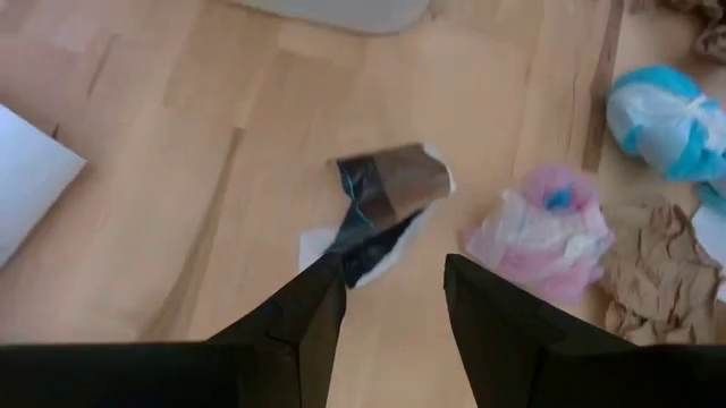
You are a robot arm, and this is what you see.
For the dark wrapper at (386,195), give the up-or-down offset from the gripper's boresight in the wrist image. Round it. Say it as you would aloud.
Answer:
One centimetre up
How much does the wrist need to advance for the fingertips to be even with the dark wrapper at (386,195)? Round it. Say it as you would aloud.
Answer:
Four centimetres
